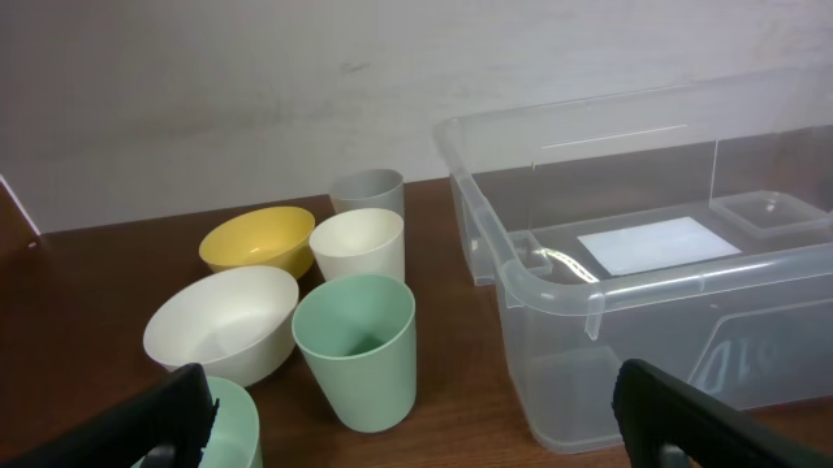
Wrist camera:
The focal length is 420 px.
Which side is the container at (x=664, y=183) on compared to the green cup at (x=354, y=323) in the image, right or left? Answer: right
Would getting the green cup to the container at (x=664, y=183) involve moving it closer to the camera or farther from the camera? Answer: farther
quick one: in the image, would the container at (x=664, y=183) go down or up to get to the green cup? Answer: down
